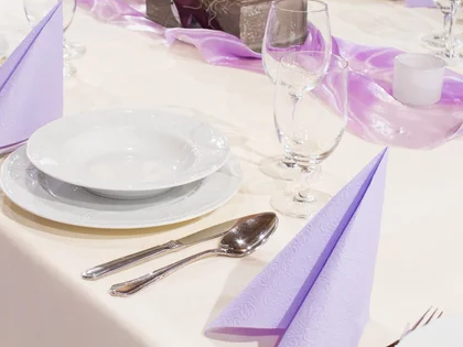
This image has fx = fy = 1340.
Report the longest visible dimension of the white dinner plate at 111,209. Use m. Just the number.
0.23
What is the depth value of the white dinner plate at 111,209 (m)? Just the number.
1.41
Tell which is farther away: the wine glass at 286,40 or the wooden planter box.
wooden planter box
